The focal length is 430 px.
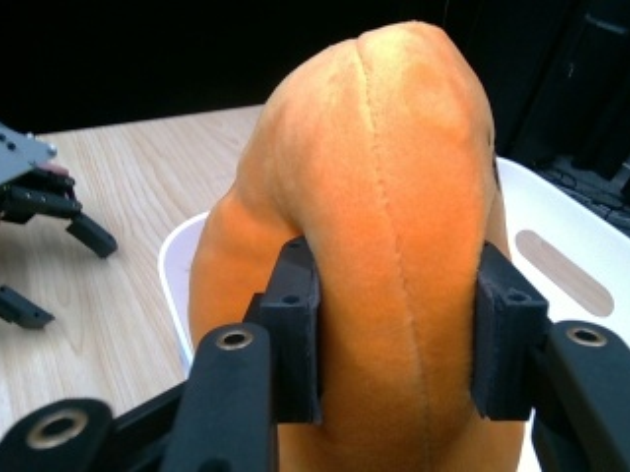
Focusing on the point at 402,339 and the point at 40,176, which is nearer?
the point at 402,339

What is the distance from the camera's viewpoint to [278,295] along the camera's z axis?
73 millimetres

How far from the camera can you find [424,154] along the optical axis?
0.245 ft

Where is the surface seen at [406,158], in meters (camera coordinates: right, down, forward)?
(0.016, -0.014, 0.074)

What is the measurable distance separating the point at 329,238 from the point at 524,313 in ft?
0.115

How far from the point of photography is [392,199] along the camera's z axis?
74 millimetres

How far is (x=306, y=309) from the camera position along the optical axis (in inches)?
2.75

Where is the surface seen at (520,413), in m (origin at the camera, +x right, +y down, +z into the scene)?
(0.036, 0.031, 0.071)

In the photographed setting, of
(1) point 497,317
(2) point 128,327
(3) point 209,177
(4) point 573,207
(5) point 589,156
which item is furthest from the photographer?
(5) point 589,156

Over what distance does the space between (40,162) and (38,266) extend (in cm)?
11.3

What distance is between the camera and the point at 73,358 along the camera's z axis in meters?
0.314

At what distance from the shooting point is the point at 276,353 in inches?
2.76

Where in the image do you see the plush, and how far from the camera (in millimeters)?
(377, 197), 74 millimeters

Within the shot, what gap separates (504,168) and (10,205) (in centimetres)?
36.4

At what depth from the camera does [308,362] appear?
7.1 centimetres

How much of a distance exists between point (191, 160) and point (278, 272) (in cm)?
45.9

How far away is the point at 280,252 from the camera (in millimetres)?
89

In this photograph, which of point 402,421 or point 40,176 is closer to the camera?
point 402,421
